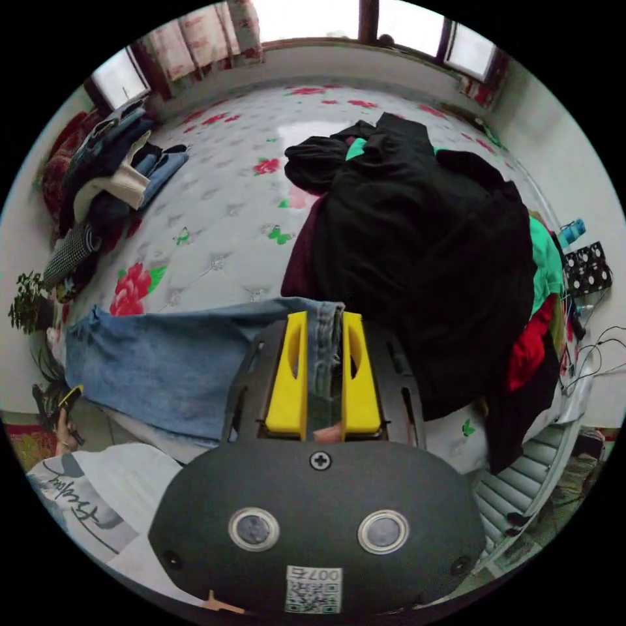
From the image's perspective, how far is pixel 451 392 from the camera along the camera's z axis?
192 millimetres

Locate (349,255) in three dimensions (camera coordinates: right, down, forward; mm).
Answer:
(49, -93, 259)

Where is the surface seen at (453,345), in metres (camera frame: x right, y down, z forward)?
(0.181, 0.034, 0.201)

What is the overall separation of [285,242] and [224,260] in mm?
131

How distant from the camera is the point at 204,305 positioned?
12.73 inches

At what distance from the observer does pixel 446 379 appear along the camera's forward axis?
192 mm

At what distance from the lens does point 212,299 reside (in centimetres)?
32.6

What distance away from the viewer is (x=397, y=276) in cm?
24.3

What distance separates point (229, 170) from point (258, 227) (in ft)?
0.938

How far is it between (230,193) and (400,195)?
40.2 centimetres

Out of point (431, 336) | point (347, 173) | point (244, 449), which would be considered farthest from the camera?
point (347, 173)

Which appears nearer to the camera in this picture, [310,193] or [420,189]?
[420,189]

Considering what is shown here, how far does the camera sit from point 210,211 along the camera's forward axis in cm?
37.2

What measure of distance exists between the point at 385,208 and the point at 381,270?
0.346 feet

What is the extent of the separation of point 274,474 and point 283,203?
0.447 metres

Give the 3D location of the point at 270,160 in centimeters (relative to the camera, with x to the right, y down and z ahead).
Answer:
(-13.0, -45.4, 40.2)

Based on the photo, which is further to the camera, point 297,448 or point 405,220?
point 405,220

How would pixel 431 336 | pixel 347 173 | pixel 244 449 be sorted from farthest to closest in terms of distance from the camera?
pixel 347 173 → pixel 431 336 → pixel 244 449

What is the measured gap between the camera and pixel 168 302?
0.330 m

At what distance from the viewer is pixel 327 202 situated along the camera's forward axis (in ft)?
0.960

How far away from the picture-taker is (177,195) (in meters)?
0.403

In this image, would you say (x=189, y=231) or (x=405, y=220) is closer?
(x=405, y=220)

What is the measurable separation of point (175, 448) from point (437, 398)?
0.499 meters
